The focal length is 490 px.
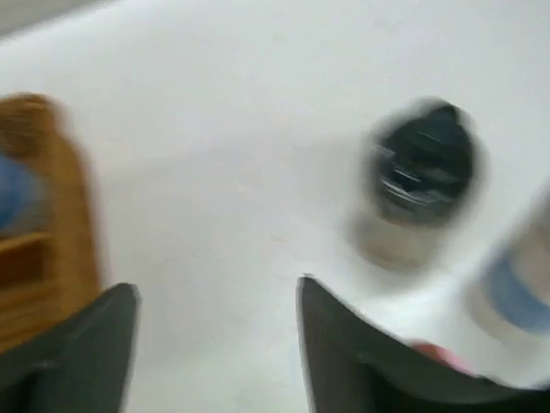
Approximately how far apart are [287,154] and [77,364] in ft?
1.05

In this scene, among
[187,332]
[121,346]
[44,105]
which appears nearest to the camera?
[121,346]

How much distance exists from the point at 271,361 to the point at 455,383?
0.28 meters

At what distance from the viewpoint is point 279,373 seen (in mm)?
331

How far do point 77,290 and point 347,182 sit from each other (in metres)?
0.21

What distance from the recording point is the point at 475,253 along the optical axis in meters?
0.35

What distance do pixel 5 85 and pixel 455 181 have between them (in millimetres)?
433

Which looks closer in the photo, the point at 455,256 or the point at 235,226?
the point at 455,256

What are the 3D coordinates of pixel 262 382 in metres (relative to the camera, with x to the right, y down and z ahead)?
(-0.009, 0.120, 0.330)

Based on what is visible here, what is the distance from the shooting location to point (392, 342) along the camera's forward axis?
95mm

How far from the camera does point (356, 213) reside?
0.37 meters

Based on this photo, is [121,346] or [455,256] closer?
[121,346]

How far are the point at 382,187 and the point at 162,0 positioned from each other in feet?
1.11

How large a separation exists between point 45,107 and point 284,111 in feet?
0.63

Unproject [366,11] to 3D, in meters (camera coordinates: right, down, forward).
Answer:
(0.079, -0.171, 0.446)

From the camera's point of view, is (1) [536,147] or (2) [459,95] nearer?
(1) [536,147]

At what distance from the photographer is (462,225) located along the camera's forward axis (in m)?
0.36

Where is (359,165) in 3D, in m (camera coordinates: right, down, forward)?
(0.064, -0.031, 0.387)

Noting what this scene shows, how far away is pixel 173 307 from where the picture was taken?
0.36 meters

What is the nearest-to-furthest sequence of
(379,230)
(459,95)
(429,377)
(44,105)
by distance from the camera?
1. (429,377)
2. (379,230)
3. (44,105)
4. (459,95)

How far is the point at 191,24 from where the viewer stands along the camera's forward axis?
46.8 centimetres

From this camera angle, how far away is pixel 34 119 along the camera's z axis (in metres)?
0.39

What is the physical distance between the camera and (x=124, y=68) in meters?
0.46
